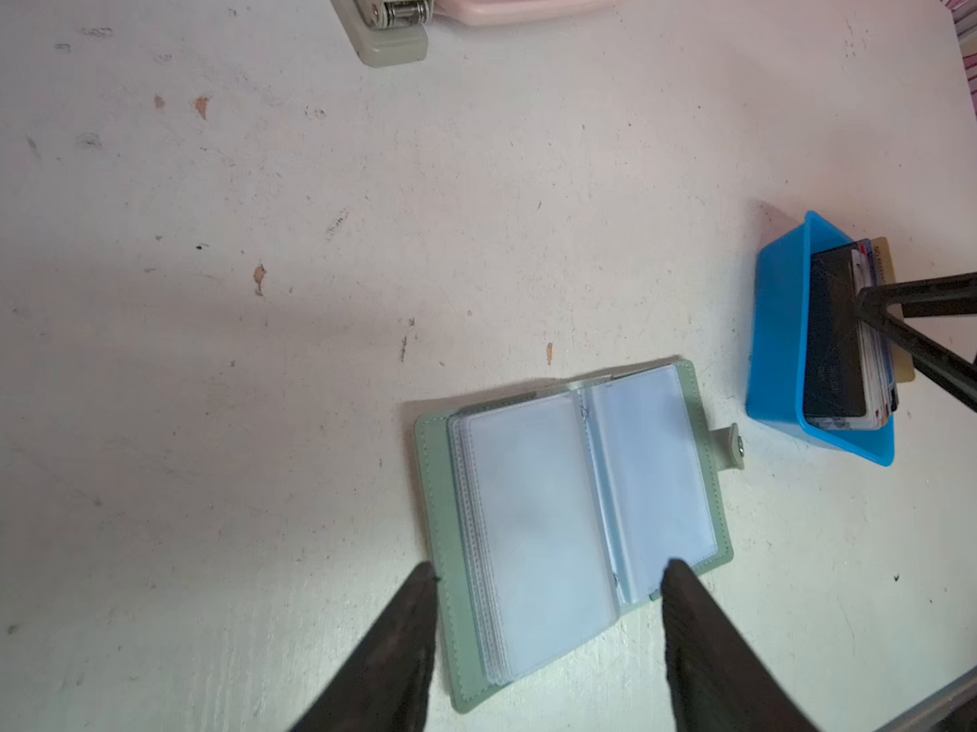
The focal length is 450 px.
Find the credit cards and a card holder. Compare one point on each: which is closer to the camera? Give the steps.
Credit cards: at (834, 347), depth ≈ 26.9 cm
Card holder: at (572, 522), depth ≈ 19.5 cm
Compare the depths: 19.5 < 26.9
Answer: card holder
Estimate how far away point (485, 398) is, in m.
0.200
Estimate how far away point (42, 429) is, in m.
0.132
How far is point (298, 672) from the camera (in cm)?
15.1
